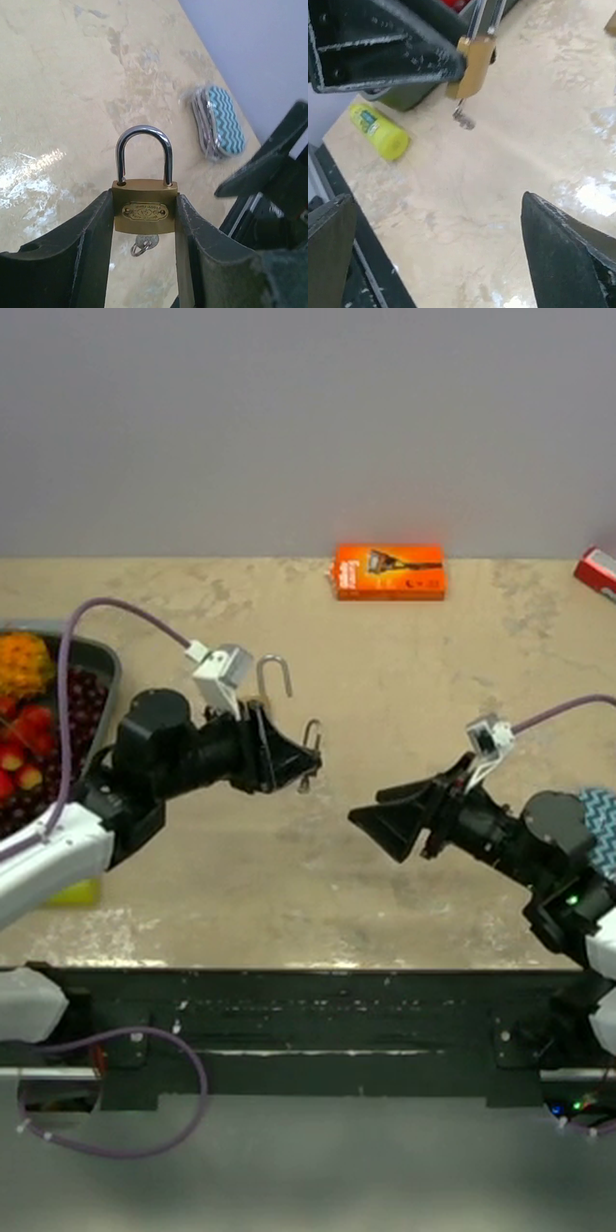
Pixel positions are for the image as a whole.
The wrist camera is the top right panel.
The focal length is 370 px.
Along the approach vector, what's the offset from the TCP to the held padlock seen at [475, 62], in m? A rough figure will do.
0.08

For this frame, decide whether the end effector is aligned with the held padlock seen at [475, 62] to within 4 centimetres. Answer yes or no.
Yes.

